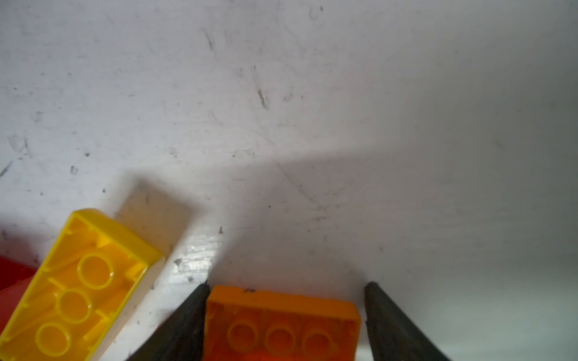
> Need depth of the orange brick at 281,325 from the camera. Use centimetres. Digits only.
8
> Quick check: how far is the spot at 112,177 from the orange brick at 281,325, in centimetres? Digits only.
9
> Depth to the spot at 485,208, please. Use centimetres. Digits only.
9
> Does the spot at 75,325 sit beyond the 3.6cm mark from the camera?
yes
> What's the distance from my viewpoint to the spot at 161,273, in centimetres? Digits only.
10
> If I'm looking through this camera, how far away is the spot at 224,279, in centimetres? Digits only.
10
